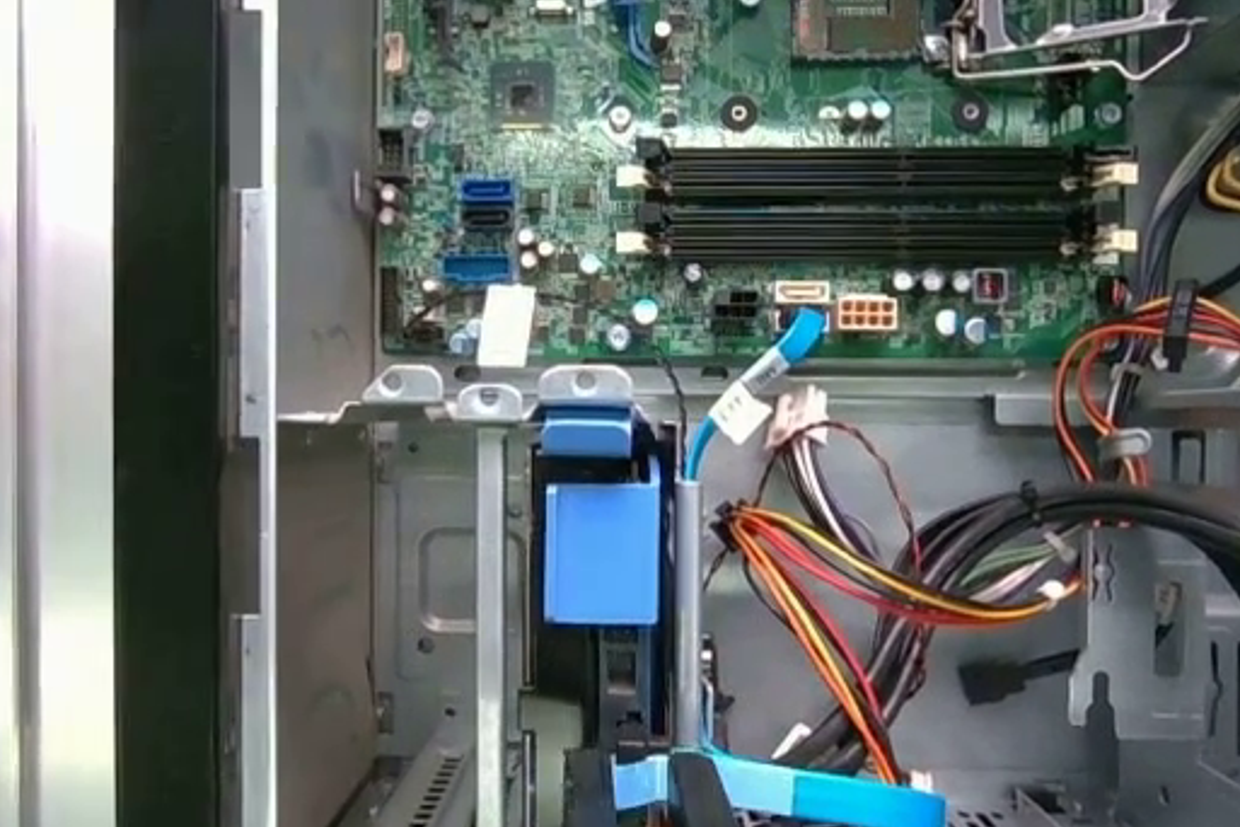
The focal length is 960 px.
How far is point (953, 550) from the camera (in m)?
0.276
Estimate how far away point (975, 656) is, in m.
0.326
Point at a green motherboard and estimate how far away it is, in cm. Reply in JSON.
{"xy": [736, 42], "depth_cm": 31.4}
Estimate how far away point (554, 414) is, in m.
0.177
